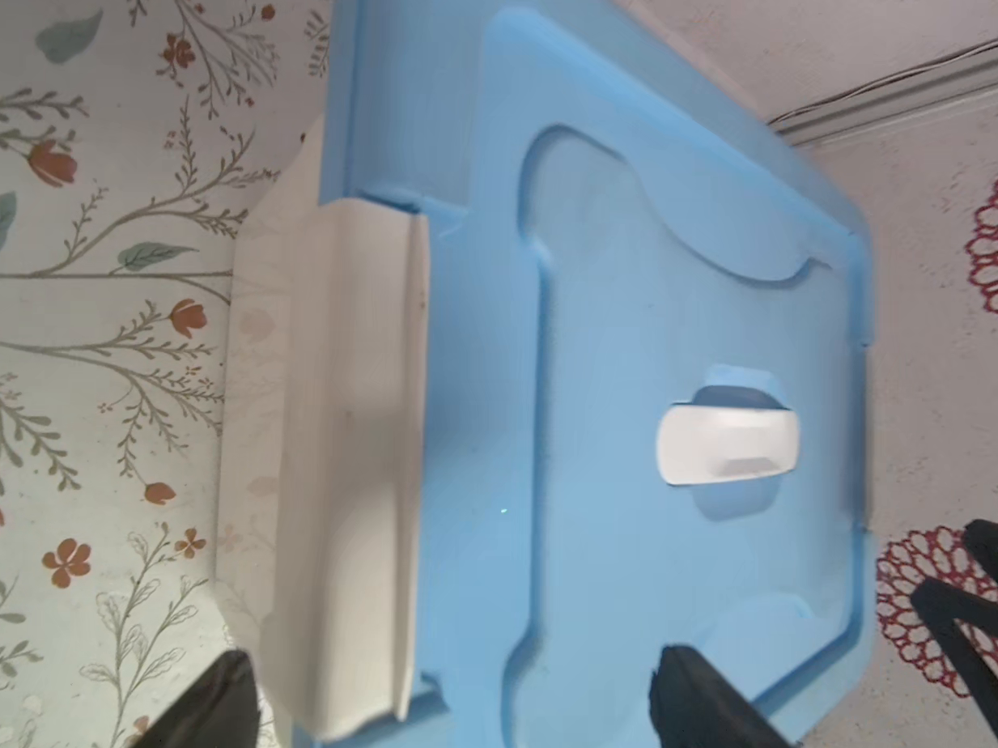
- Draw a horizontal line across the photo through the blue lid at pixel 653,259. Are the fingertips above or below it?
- below
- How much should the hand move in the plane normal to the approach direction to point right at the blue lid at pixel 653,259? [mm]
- 61 mm right; 40 mm up
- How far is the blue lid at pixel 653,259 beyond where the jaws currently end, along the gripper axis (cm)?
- approx. 10.5 cm
